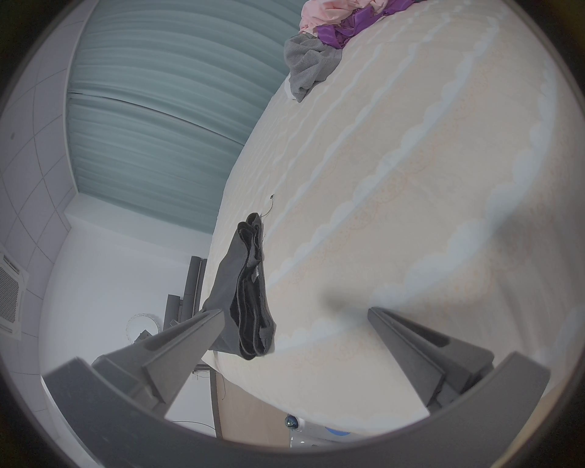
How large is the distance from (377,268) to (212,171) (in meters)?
1.954

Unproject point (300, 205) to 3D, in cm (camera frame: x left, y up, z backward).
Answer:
(-1.0, 3.4, -18.7)

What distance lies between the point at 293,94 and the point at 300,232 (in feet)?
1.185

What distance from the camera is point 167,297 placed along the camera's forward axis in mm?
1851

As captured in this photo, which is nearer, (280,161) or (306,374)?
(306,374)

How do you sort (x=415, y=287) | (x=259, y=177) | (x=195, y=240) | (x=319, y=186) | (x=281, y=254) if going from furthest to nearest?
(x=195, y=240) → (x=259, y=177) → (x=281, y=254) → (x=319, y=186) → (x=415, y=287)

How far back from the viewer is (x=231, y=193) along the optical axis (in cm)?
77.2

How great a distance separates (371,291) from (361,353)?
41 millimetres

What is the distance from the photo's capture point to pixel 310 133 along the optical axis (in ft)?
0.721

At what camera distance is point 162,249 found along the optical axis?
1.920m

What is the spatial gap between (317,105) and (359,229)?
0.252 metres

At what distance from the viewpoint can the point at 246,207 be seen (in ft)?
1.339

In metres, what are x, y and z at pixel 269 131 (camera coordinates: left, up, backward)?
(0.079, 0.356, -0.487)

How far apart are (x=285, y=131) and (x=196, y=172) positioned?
174.0 cm

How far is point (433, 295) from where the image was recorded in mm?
60

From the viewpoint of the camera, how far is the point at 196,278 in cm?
204.7

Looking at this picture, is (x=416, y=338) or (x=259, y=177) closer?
(x=416, y=338)

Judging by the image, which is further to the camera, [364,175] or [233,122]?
[233,122]

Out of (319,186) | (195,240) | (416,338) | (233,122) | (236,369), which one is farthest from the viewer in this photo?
(195,240)

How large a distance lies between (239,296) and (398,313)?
0.186 m

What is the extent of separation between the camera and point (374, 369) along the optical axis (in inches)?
2.75

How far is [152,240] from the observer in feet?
6.010

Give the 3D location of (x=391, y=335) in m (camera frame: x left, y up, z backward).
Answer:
(-0.048, -0.049, -0.061)
